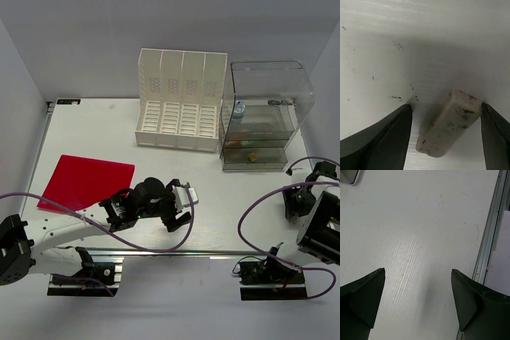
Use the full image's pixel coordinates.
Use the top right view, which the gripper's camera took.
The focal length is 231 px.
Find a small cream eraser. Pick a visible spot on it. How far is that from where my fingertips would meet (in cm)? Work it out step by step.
Where the fingertips would meet: at (445, 108), depth ≈ 14.9 cm
Small cream eraser: at (446, 125), depth ≈ 14.2 cm
Ahead = object depth - fingertip depth = 14.2 - 14.9 = -0.7 cm
Right of the fingertips ≈ 0.1 cm
Down from the fingertips ≈ 1.0 cm
Distance = √(ahead² + right² + down²) = √((-0.7)² + 0.1² + 1.0²) = 1.2 cm
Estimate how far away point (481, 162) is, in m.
0.18
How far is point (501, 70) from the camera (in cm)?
12.8
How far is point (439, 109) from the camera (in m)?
0.15
